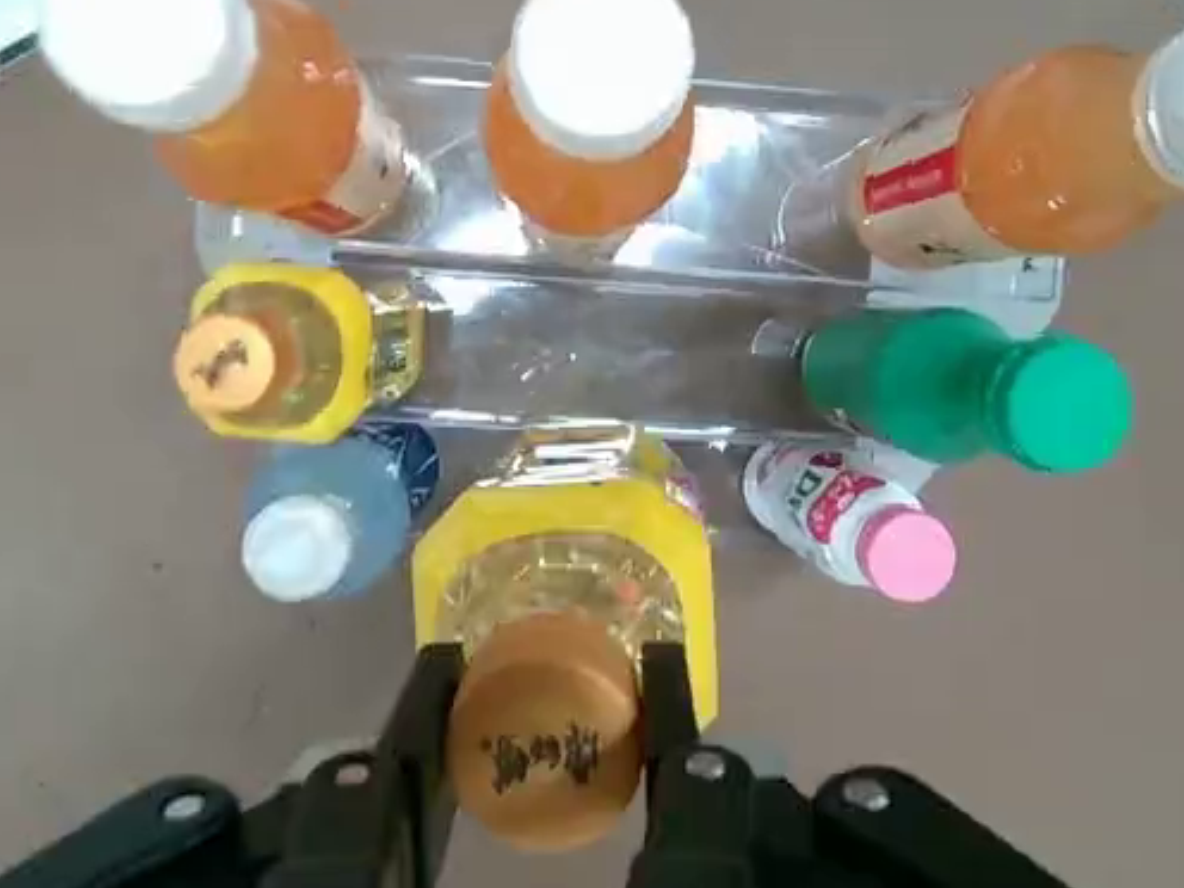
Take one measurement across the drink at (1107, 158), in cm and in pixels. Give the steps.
True span ≈ 5.7 cm
Edge pixels: (1065, 49), (1134, 229)
Span in the image = √((1134 - 1065)² + (229 - 49)²) = 193 px
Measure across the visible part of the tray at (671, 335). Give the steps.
True span ≈ 34.6 cm
Edge pixels: (199, 221), (1060, 295)
Span in the image = √((1060 - 199)² + (295 - 221)²) = 864 px
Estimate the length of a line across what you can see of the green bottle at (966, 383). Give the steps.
True span ≈ 5.8 cm
Edge pixels: (960, 459), (972, 314)
Span in the image = √((972 - 960)² + (459 - 314)²) = 145 px
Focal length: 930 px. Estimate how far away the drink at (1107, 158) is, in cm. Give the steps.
Distance from the camera = focal length × true span / span in the image = 930 × 5.7 / 193 = 27.5 cm
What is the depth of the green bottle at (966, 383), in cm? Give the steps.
Distance from the camera = focal length × true span / span in the image = 930 × 5.8 / 145 = 37.2 cm
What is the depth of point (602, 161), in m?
0.209
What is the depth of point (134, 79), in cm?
18.9
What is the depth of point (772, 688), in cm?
60.1
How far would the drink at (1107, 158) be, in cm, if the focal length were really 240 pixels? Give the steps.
Distance from the camera = focal length × true span / span in the image = 240 × 5.7 / 193 = 7.1 cm
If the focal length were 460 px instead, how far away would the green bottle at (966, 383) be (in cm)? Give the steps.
Distance from the camera = focal length × true span / span in the image = 460 × 5.8 / 145 = 18.4 cm
